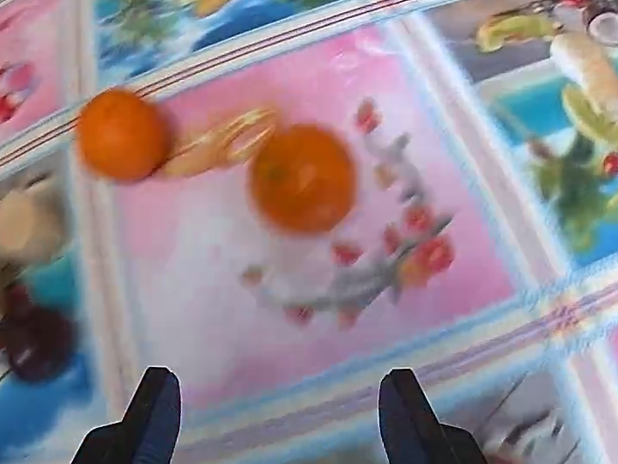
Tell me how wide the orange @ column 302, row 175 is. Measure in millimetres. 33
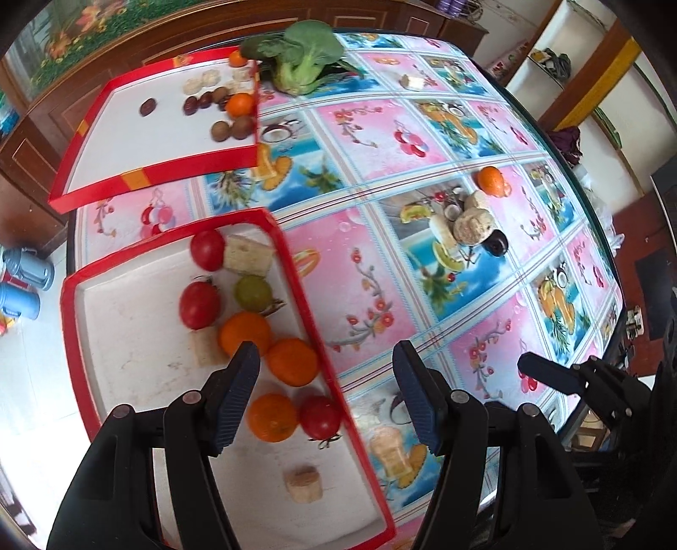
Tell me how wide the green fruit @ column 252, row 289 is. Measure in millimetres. 26
